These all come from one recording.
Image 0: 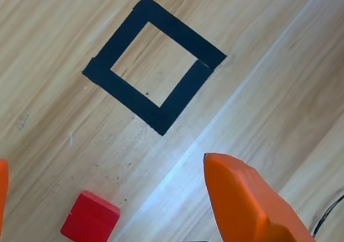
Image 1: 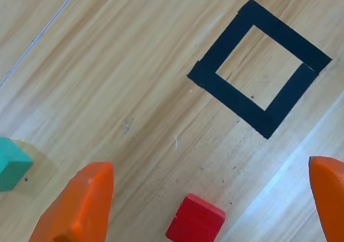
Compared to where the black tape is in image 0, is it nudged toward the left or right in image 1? right
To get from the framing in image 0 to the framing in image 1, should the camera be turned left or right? left
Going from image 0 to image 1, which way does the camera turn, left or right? left
